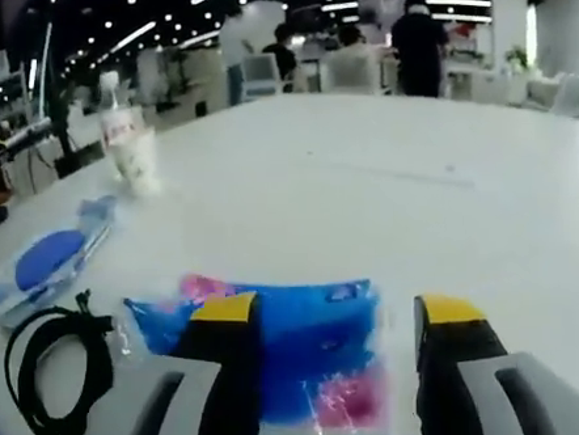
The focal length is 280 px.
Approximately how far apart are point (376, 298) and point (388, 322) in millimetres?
20

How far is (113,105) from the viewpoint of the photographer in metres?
0.334

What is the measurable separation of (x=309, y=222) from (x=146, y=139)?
23.9cm

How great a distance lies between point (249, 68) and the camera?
8.525 ft

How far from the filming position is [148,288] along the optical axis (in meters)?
0.195

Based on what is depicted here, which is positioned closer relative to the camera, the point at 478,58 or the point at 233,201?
the point at 233,201

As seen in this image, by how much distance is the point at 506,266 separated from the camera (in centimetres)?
15.4

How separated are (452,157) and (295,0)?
5581 millimetres

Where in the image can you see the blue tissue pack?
(291, 359)

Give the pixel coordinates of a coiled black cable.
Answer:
(53, 372)

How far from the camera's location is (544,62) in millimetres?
2675

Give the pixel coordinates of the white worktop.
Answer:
[540,235]

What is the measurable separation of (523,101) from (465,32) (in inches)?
121.69

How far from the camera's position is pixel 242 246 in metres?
0.229

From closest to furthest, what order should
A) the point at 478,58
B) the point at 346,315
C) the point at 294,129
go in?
the point at 346,315, the point at 294,129, the point at 478,58

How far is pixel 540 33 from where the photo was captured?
255.5 centimetres

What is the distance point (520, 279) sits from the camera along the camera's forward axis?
139 millimetres

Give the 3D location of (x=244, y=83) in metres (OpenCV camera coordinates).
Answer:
(-0.531, -1.420, 2.731)

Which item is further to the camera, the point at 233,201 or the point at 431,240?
the point at 233,201

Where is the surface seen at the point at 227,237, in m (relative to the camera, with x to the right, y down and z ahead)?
(-0.055, 0.019, 0.243)
